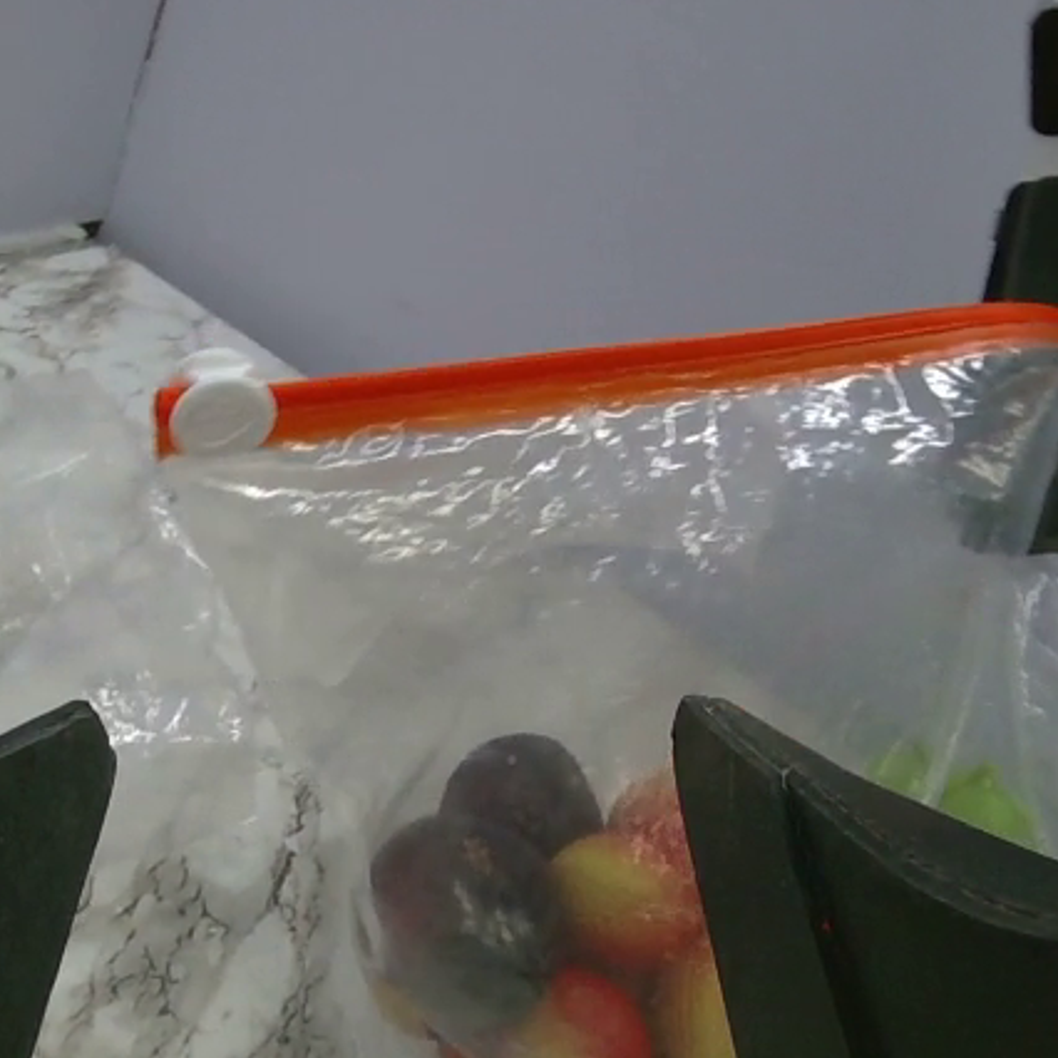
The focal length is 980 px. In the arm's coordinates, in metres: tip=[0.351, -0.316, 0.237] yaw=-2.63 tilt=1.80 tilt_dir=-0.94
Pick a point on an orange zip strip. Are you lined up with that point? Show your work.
Orange zip strip: at (733, 361)
Spot straight below the gripper: below the image
Error right in the image ≈ 0.052 m
Error up in the image ≈ 0.085 m
Image right, in the arm's axes = (cos(yaw), sin(yaw)) = (cos(-2.63), sin(-2.63)) = (-0.872, -0.490)
Image up, in the arm's axes = (-sin(yaw), cos(yaw)) = (0.490, -0.872)
Move = error right * image right + error up * image up = 0.052 * (-0.872, -0.490) + 0.085 * (0.490, -0.872) = (-0.004, -0.100) m
Goal = tip + move = (0.351, -0.316) + (-0.004, -0.100) = (0.347, -0.416) m
Length of the move = sqrt((-0.004)^2 + (-0.100)^2) = 0.100 m
Lined up (within 0.02 m)? 0.100 >= 0.02, so no
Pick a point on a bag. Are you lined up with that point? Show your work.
Bag: at (721, 468)
Spot straight below the gripper: below the image
Error right in the image ≈ 0.061 m
Error up in the image ≈ 0.076 m
Image right, in the arm's axes = (cos(yaw), sin(yaw)) = (cos(-2.63), sin(-2.63)) = (-0.872, -0.490)
Image up, in the arm's axes = (-sin(yaw), cos(yaw)) = (0.490, -0.872)
Move = error right * image right + error up * image up = 0.061 * (-0.872, -0.490) + 0.076 * (0.490, -0.872) = (-0.016, -0.096) m
Goal = tip + move = (0.351, -0.316) + (-0.016, -0.096) = (0.335, -0.412) m
Length of the move = sqrt((-0.016)^2 + (-0.096)^2) = 0.097 m
Lined up (within 0.02 m)? 0.097 >= 0.02, so no
